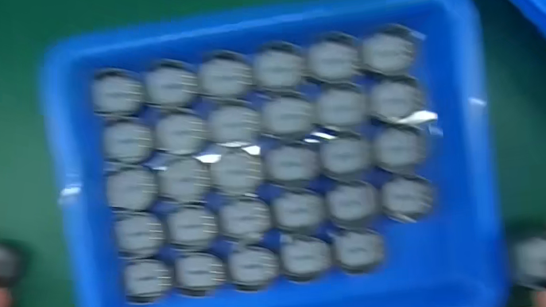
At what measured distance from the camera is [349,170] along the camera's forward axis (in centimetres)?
21.8

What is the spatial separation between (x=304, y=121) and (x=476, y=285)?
0.126 metres

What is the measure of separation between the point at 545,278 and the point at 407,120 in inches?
3.82

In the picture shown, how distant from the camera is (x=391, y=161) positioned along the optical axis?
217 mm

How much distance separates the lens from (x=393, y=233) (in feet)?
0.705

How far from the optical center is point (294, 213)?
216 mm

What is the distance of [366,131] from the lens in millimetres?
218

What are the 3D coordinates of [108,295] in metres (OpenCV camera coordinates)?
(-0.088, 0.077, 0.205)

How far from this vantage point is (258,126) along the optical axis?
8.56 inches

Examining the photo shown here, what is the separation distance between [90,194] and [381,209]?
0.518 ft

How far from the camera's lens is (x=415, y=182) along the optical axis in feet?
0.703

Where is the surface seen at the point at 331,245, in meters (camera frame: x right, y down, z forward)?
(0.033, 0.051, 0.215)

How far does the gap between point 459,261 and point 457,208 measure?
0.029 metres

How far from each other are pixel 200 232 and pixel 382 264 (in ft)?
0.338

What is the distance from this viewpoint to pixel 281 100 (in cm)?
21.7

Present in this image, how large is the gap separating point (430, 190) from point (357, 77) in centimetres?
7.3

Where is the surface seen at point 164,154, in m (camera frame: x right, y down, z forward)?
(-0.060, 0.001, 0.218)

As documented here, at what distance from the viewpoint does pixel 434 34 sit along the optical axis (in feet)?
0.687
